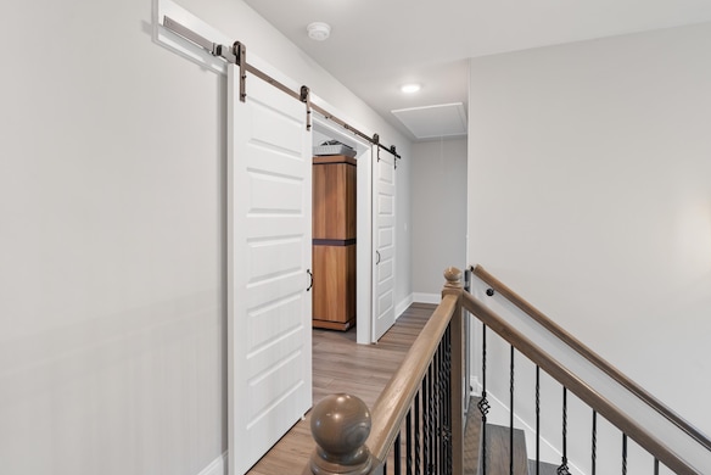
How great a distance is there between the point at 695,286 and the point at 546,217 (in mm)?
976

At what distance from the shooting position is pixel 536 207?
2.76 meters

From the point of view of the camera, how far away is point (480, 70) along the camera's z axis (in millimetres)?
2880

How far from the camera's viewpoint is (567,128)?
2680mm

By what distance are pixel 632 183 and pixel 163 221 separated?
2.86m

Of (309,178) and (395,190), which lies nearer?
(309,178)

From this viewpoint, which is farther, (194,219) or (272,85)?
(272,85)

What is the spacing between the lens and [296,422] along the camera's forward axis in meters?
2.56

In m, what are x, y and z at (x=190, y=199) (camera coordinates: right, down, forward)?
(-0.76, -0.18, 1.75)

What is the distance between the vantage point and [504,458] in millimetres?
2241

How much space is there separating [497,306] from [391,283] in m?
2.04

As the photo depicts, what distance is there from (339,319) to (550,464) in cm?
257

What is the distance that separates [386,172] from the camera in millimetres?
4426

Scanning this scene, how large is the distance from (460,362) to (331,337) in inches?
111

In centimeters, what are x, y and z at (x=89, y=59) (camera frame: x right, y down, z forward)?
(-93, -62, 131)

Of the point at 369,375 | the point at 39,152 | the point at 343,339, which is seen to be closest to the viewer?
the point at 39,152

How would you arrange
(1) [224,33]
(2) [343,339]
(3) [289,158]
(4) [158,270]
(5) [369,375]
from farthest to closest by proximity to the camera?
1. (2) [343,339]
2. (5) [369,375]
3. (3) [289,158]
4. (1) [224,33]
5. (4) [158,270]

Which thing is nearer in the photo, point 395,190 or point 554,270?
point 554,270

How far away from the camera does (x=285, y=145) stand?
7.63 ft

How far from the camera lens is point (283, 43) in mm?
2448

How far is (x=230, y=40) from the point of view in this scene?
195cm

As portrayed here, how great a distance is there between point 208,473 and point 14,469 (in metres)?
0.93

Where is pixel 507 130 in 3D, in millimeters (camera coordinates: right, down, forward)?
(1138, -801, 2828)
